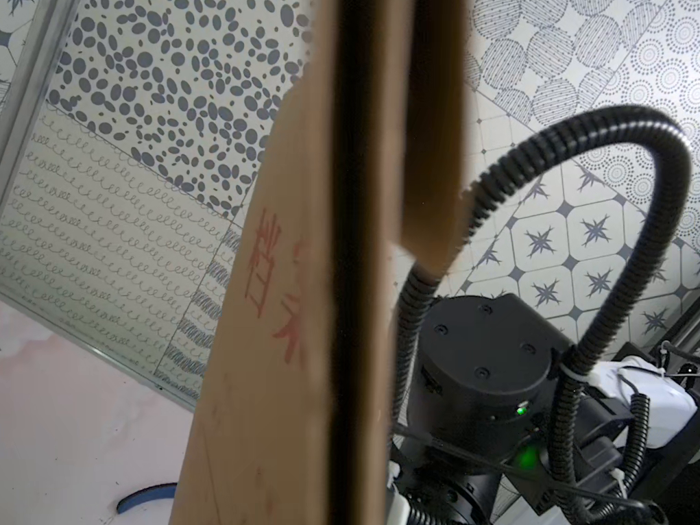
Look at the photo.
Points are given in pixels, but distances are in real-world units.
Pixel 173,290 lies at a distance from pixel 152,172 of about eighteen centimetres.
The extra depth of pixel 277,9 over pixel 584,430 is thirty-six centimetres.
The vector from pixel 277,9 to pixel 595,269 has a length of fifty-eight centimetres.
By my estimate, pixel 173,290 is seventy-four centimetres from the camera.
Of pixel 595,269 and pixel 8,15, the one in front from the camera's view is pixel 8,15.
